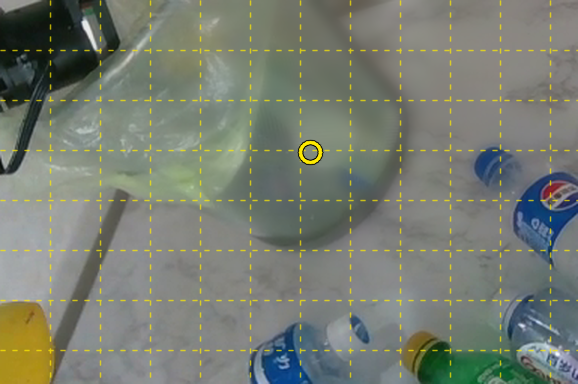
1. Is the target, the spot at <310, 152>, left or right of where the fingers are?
Left.
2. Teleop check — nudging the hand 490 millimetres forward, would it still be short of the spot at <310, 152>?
No.
